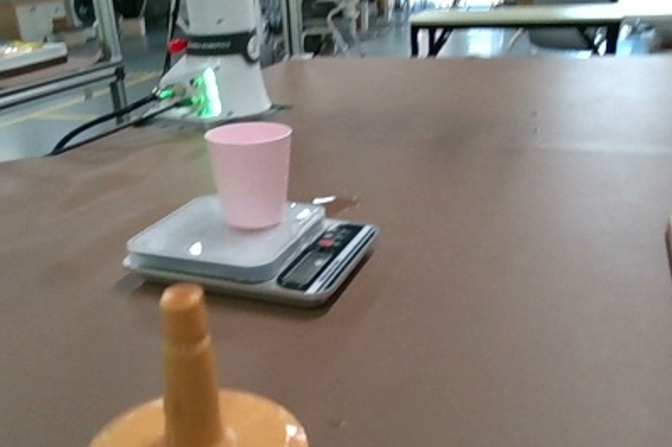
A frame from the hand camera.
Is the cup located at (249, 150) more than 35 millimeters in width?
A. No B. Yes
B. Yes

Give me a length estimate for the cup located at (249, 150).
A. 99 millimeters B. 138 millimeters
A. 99 millimeters

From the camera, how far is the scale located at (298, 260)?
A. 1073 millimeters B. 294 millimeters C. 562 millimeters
C. 562 millimeters

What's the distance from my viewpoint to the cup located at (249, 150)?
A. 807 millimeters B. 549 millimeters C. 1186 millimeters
B. 549 millimeters

